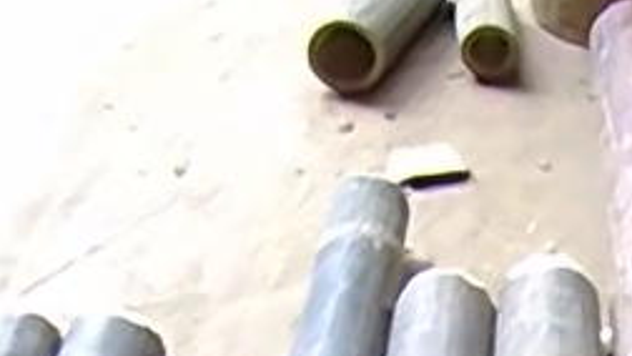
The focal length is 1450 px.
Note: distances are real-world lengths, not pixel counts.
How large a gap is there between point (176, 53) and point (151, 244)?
33.9 cm

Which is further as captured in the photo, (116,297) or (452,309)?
(116,297)

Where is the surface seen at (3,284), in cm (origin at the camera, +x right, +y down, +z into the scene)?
(-21.7, 7.4, 102.7)

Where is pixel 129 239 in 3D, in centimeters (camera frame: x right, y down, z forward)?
(-13.6, 4.5, 107.1)

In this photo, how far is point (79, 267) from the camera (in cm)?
104.4

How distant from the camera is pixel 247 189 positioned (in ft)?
3.68

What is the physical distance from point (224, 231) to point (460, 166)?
200 millimetres

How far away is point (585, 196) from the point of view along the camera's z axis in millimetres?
1080

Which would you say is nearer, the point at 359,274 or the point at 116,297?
the point at 359,274

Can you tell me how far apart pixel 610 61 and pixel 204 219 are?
1.134 ft

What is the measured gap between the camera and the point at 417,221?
1059 millimetres

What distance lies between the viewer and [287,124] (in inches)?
47.72

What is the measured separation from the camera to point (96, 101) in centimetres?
125.3

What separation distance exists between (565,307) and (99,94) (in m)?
0.56

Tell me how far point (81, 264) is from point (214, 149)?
0.18 meters

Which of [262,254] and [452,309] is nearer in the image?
[452,309]

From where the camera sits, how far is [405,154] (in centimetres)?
115.2

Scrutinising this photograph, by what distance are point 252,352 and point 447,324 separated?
0.15 m

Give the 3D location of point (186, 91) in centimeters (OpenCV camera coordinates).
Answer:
(-11.3, -7.6, 128.5)

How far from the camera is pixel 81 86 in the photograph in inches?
50.25

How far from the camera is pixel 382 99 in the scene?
1230mm
